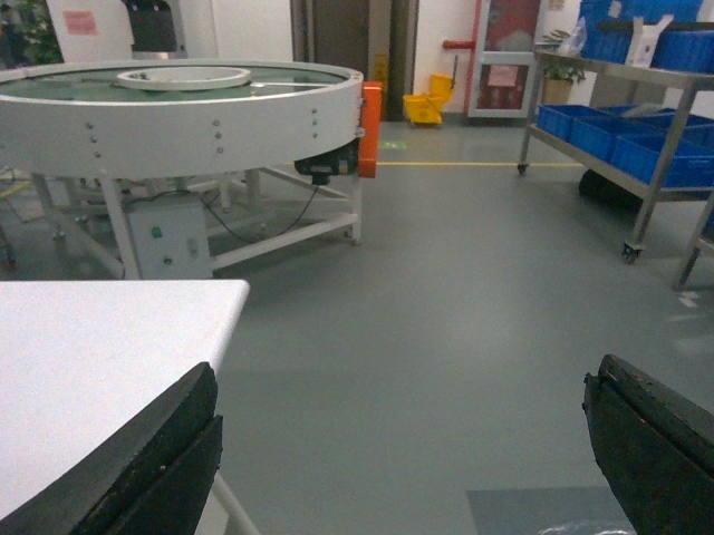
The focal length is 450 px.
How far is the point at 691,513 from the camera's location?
0.071 metres

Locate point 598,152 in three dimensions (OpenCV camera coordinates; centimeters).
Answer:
(137.3, -74.9, 265.9)

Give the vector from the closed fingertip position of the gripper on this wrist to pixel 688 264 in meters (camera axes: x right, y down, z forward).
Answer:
(1.485, -0.085, 1.978)

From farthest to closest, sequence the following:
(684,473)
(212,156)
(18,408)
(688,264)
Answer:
(688,264) > (212,156) > (18,408) > (684,473)

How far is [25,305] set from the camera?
577mm

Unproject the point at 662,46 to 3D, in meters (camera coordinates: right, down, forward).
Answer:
(1.589, -1.252, 2.412)

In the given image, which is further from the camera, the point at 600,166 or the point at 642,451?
the point at 600,166

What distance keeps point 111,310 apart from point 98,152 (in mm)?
1098

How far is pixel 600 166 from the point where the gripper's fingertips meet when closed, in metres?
2.903

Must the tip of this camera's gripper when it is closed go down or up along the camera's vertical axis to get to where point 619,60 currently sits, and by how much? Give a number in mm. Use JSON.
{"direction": "up", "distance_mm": 1286}

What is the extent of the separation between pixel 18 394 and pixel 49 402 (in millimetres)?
40

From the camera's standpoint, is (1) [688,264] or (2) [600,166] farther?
(2) [600,166]

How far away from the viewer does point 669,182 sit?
2.186 metres

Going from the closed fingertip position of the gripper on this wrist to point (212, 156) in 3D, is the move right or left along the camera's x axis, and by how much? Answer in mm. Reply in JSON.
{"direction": "left", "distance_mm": 522}

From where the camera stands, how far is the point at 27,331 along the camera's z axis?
1.748ft

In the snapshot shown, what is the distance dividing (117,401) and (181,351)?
0.083m

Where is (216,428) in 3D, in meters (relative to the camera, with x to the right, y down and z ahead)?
(-0.033, 0.033, 0.099)

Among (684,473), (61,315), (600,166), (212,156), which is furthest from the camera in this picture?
(600,166)

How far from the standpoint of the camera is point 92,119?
4.549 ft

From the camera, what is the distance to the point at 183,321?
21.53 inches

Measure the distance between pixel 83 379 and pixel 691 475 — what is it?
0.525 m

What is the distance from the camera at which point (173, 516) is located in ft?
0.273

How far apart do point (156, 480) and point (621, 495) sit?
8.9cm

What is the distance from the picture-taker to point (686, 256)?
6.793ft

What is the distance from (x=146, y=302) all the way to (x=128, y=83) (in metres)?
1.723

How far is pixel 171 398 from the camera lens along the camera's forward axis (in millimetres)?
85
